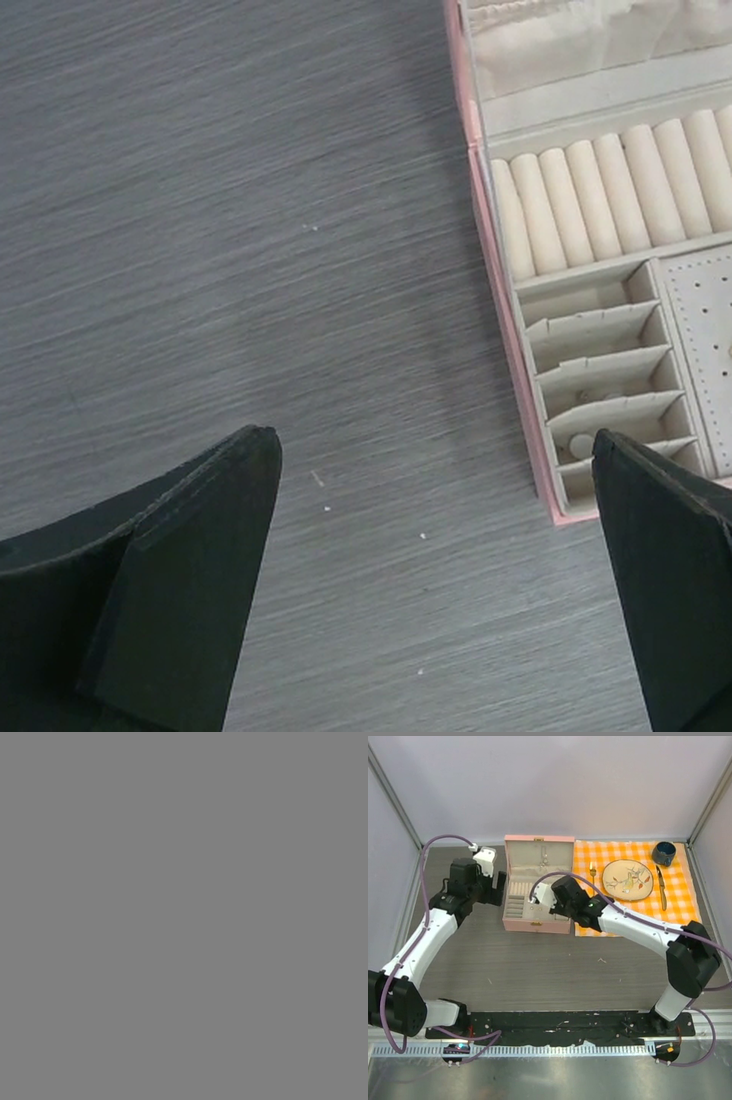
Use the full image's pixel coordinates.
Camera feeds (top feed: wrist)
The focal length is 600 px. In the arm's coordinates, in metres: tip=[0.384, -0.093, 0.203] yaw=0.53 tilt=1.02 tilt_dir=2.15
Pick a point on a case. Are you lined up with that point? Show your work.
Case: at (486, 198)
Where the gripper would land if it went straight down: (464, 448)
Gap right in the picture ≈ 0.013 m
Gap up in the picture ≈ 0.109 m
Picture right, in the arm's axes = (cos(yaw), sin(yaw)) = (cos(0.53), sin(0.53)) = (0.863, 0.506)
Picture up, in the arm's axes = (-sin(yaw), cos(yaw)) = (-0.506, 0.863)
Move = gap right * picture right + gap up * picture up = 0.013 * (0.863, 0.506) + 0.109 * (-0.506, 0.863) = (-0.044, 0.101) m
Goal = tip + move = (0.384, -0.093) + (-0.044, 0.101) = (0.340, 0.008) m
Length of the move = sqrt((-0.044)^2 + 0.101^2) = 0.110 m
Lined up (within 0.02 m)? 0.110 >= 0.02, so no
